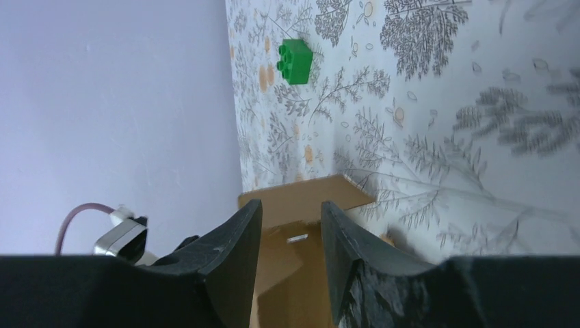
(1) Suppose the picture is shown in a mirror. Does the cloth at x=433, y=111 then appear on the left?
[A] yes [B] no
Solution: A
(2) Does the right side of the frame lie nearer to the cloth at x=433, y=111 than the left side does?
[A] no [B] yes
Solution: B
